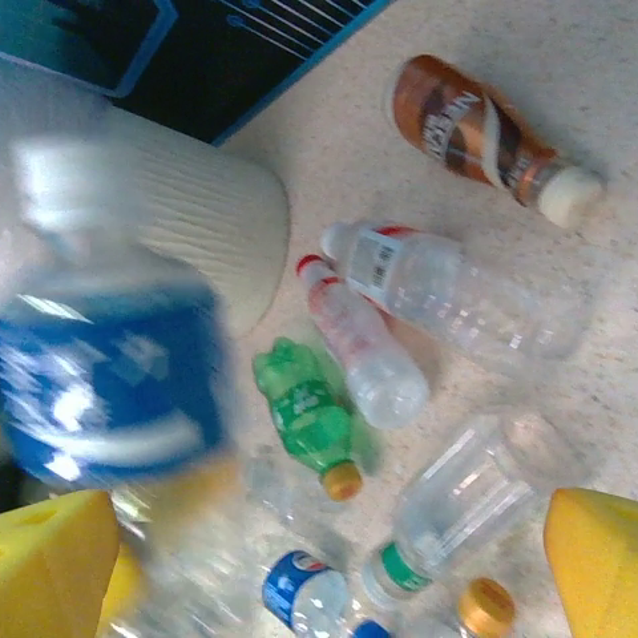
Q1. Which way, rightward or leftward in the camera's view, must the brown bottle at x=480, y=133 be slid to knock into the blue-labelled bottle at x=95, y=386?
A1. leftward

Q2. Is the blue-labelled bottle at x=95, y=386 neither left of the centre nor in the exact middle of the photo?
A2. no

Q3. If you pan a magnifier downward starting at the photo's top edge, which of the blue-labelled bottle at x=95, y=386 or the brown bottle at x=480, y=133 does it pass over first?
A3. the brown bottle

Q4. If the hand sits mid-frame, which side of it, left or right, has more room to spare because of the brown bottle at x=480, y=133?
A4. left

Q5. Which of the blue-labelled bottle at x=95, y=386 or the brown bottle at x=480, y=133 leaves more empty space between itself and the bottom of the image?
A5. the brown bottle

